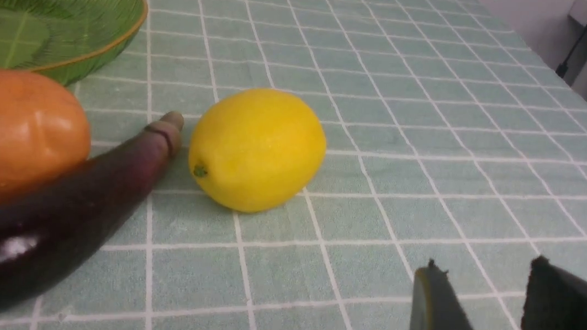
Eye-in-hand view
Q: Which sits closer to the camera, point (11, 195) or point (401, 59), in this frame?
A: point (11, 195)
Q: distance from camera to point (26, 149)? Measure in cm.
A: 23.9
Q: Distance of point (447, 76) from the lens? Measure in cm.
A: 48.3
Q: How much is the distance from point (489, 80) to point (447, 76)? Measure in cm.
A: 4.7
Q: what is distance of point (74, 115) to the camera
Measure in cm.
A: 25.8
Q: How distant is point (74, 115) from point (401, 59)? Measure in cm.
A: 32.8
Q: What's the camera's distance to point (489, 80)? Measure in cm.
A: 49.5
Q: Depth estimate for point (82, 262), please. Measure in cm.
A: 22.8
